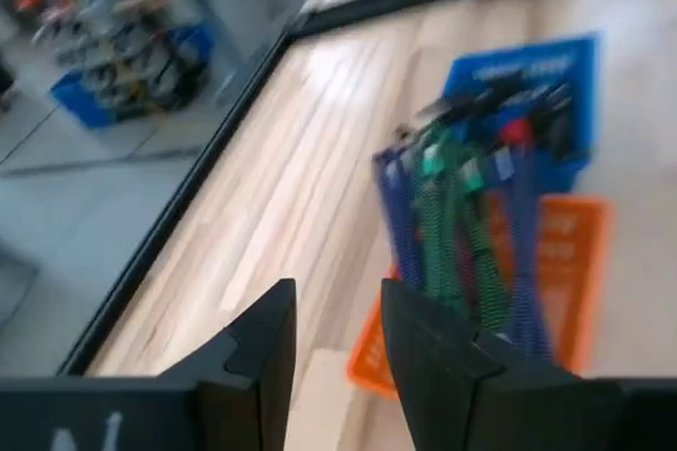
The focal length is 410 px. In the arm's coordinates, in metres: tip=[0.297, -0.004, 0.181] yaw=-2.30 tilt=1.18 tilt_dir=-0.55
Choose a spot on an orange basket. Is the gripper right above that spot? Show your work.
Orange basket: at (574, 214)
Spot straight below the gripper: below the picture
Error right in the picture ≈ 0.114 m
Error up in the picture ≈ 0.121 m
Picture right, in the arm's axes = (cos(yaw), sin(yaw)) = (cos(-2.30), sin(-2.30)) = (-0.666, -0.746)
Picture up, in the arm's axes = (-sin(yaw), cos(yaw)) = (0.746, -0.666)
Move = error right * picture right + error up * picture up = 0.114 * (-0.666, -0.746) + 0.121 * (0.746, -0.666) = (0.014, -0.166) m
Target = tip + move = (0.297, -0.004) + (0.014, -0.166) = (0.311, -0.170) m
Distance to move = sqrt(0.014^2 + (-0.166)^2) = 0.167 m
Lined up (within 0.02 m)? 0.167 >= 0.02, so no
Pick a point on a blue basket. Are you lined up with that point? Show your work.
Blue basket: at (556, 62)
Spot straight below the gripper: below the picture
Error right in the picture ≈ 0.172 m
Error up in the picture ≈ 0.288 m
Picture right, in the arm's axes = (cos(yaw), sin(yaw)) = (cos(-2.30), sin(-2.30)) = (-0.666, -0.746)
Picture up, in the arm's axes = (-sin(yaw), cos(yaw)) = (0.746, -0.666)
Move = error right * picture right + error up * picture up = 0.172 * (-0.666, -0.746) + 0.288 * (0.746, -0.666) = (0.100, -0.320) m
Target = tip + move = (0.297, -0.004) + (0.100, -0.320) = (0.397, -0.324) m
Distance to move = sqrt(0.100^2 + (-0.320)^2) = 0.335 m
Lined up (within 0.02 m)? 0.335 >= 0.02, so no
